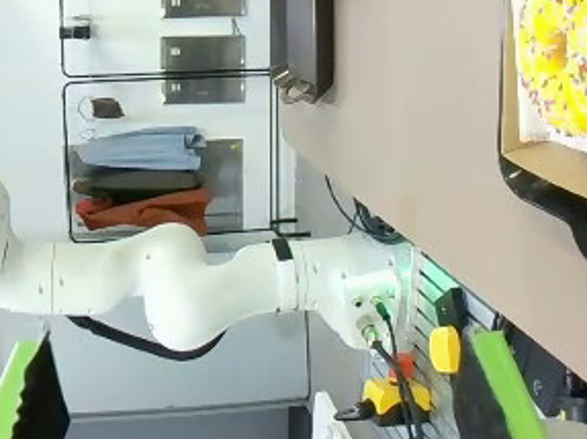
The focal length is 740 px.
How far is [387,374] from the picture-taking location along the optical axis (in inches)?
44.06

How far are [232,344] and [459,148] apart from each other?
415.9 cm

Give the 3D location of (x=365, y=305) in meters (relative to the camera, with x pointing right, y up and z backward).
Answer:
(0.109, -0.132, -1.128)

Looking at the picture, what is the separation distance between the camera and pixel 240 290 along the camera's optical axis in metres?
1.09

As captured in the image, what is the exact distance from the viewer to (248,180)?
4.54 m

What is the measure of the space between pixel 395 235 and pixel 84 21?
3.48 meters

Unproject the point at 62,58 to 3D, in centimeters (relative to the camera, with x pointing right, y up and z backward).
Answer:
(-134.8, 93.1, -411.3)

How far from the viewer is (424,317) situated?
1045 mm

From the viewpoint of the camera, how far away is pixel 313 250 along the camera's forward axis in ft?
3.74

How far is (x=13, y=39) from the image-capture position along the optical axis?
4023mm

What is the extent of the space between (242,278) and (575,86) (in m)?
0.77

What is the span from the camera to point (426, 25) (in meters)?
0.64

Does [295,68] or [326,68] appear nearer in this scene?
[326,68]

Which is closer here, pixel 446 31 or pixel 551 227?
pixel 551 227

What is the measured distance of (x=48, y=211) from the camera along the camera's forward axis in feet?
14.10

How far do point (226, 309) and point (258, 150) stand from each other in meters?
3.48

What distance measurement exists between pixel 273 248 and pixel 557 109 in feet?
2.51

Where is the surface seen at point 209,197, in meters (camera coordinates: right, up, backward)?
(-0.510, 0.134, -4.503)

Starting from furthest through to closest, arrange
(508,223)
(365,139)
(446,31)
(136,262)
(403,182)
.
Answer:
1. (136,262)
2. (365,139)
3. (403,182)
4. (446,31)
5. (508,223)

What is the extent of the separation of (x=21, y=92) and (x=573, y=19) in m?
4.17

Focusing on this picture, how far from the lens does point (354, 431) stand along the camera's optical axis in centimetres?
126.3

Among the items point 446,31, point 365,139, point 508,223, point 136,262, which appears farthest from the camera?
point 136,262

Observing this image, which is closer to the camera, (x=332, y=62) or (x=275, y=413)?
(x=332, y=62)
